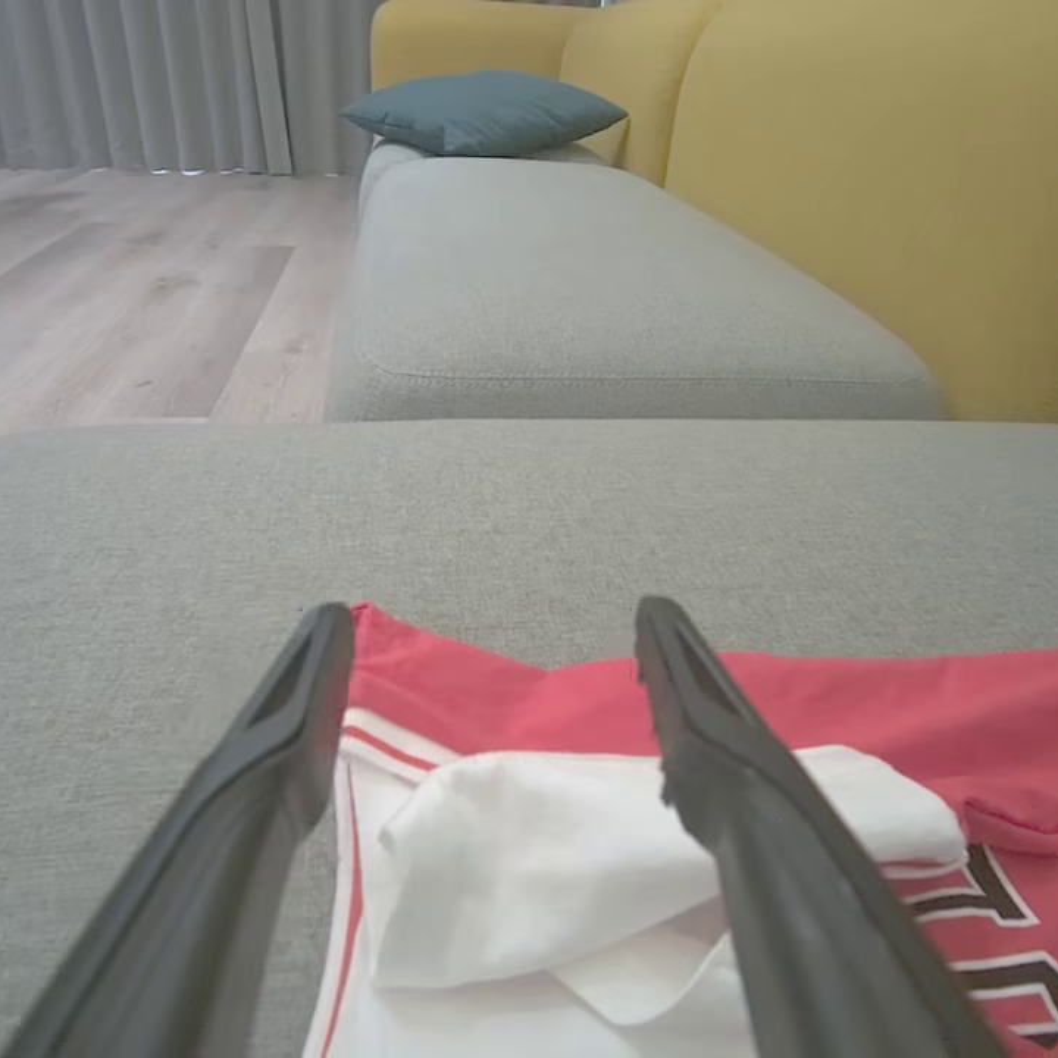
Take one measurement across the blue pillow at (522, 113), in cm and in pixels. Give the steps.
Actual size ~ 64.5 cm
Edge pixels: (344, 113), (626, 113)
Size in pixels = 626 - 344 = 282 px
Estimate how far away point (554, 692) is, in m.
0.224
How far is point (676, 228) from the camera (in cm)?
92.8
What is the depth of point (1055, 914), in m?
0.179
